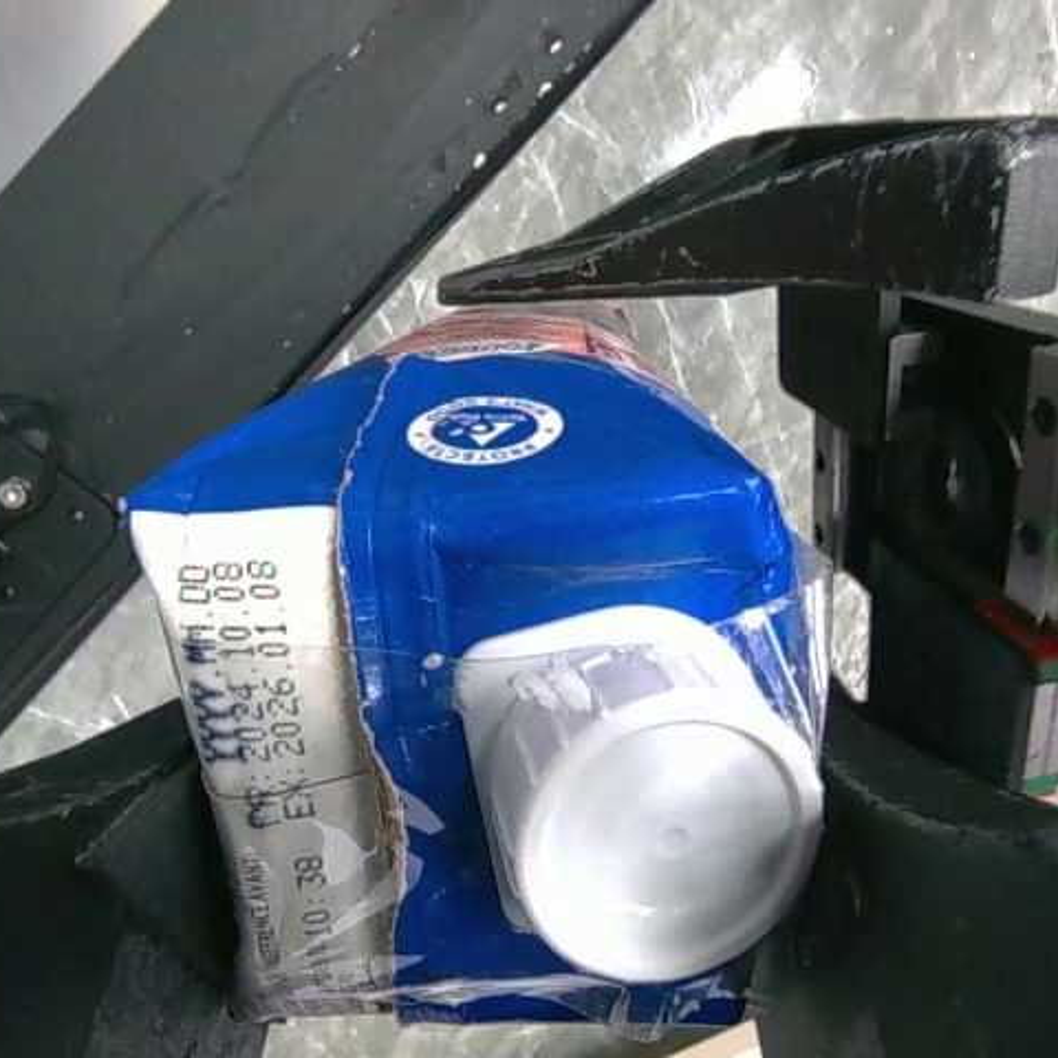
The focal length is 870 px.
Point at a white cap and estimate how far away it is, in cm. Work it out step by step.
Pixel: (653, 799)
Endpoints: (605, 612), (696, 973)
Span in pixels = √((696 - 605)² + (973 - 612)²) = 372 px
Real span ≈ 3.4 cm
Depth = focal length × real span / span in pixels = 870 × 3.4 / 372 = 8.0 cm
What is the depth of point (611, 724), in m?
0.07
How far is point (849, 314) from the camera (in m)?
0.17
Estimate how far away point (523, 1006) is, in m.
0.09
